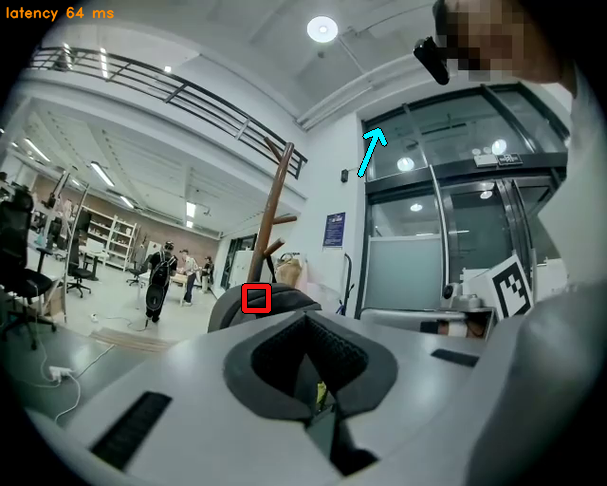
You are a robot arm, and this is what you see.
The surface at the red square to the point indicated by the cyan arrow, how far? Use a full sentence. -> The surface at the red square and the point indicated by the cyan arrow are 11.5 ft apart.
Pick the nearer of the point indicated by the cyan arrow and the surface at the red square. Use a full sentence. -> Comparing how far the point indicated by the cyan arrow and the surface at the red square are from the camera, the nearer is the surface at the red square.
